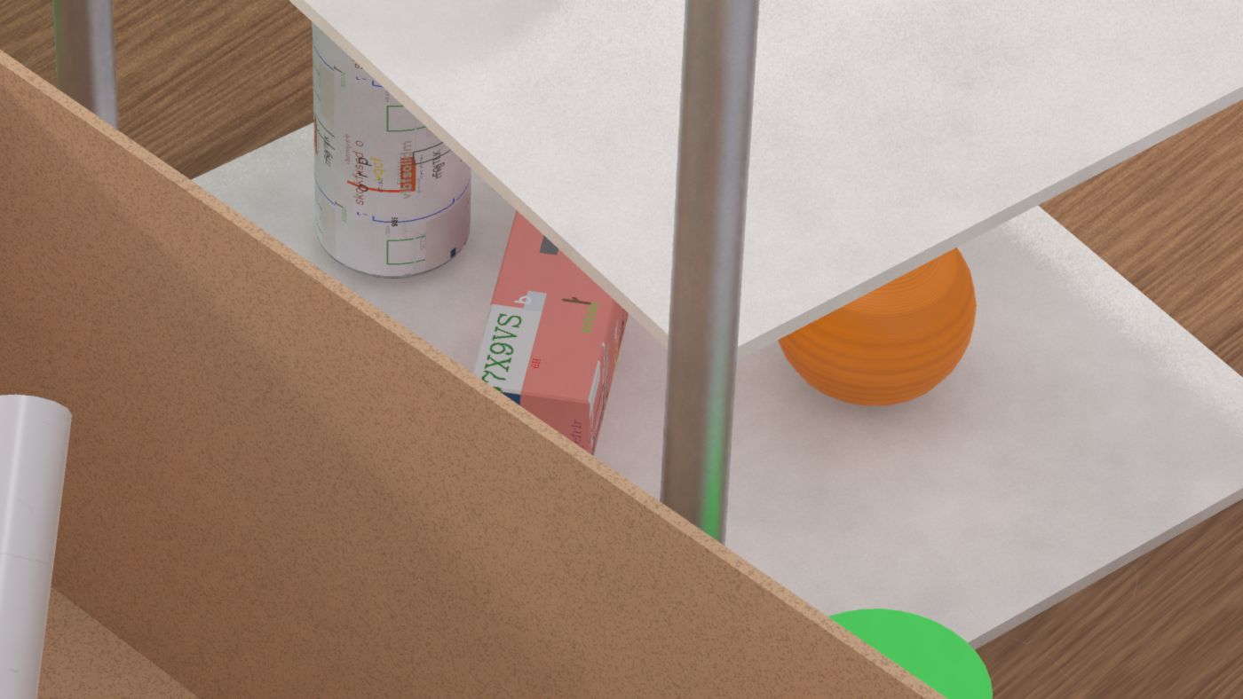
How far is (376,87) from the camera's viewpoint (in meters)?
1.706

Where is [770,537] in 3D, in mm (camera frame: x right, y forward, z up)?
(48, 1688, -61)

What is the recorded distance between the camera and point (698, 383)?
1464 millimetres

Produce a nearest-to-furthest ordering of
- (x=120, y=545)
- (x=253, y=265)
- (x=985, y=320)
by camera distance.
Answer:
(x=253, y=265), (x=120, y=545), (x=985, y=320)

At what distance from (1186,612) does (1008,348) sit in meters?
0.127

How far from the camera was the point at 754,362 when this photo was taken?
1.747 meters

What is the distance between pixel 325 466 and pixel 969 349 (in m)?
0.323

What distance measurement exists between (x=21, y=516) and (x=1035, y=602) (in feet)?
1.268

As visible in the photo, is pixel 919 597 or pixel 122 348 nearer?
pixel 122 348

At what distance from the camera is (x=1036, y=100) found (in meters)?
1.559

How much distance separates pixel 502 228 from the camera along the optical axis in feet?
5.875

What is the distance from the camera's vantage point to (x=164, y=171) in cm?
148.8

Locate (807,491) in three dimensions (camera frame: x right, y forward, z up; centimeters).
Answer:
(6.1, 170.4, -4.7)

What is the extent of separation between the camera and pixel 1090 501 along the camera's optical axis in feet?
5.592

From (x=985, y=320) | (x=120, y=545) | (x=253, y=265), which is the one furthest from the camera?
(x=985, y=320)

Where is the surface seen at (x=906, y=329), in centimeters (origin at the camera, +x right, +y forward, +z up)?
(9.3, 169.2, 0.6)

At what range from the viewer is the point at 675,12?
1.583 metres

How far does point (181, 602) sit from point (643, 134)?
0.696ft

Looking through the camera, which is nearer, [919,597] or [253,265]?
[253,265]

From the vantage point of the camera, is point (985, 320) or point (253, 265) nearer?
point (253, 265)

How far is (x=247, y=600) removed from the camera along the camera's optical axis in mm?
1580

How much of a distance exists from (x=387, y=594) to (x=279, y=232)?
0.294 metres

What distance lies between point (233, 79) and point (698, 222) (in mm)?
462
